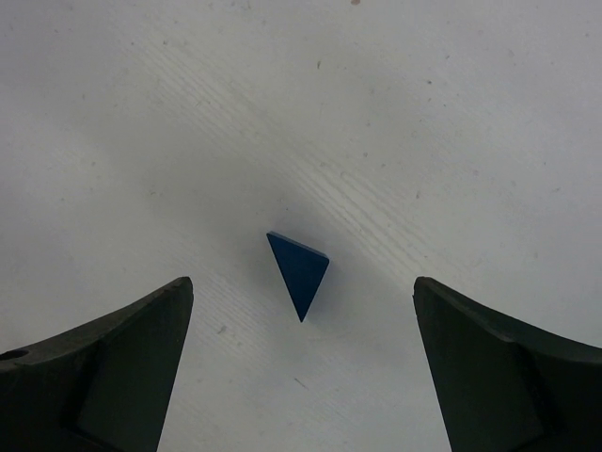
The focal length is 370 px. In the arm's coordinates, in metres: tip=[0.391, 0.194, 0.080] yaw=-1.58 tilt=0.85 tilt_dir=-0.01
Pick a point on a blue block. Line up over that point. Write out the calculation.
Blue block: pixel (302, 264)
Going straight down, the gripper lands at: (305, 259)
Error right in the image ~ -0.002 m
Error up in the image ~ -0.002 m
Image right, in the arm's axes = (cos(yaw), sin(yaw)) = (cos(-1.58), sin(-1.58)) = (-0.009, -1.000)
Image up, in the arm's axes = (-sin(yaw), cos(yaw)) = (1.000, -0.009)
Move = error right * image right + error up * image up = -0.002 * (-0.009, -1.000) + (-0.002) * (1.000, -0.009) = (-0.002, 0.002) m
New position = tip + move = (0.391, 0.194) + (-0.002, 0.002) = (0.389, 0.196) m
Length of the move = sqrt((-0.002)**2 + 0.002**2) = 0.003 m
Already lined up (within 0.02 m)? 0.003 < 0.02, so yes
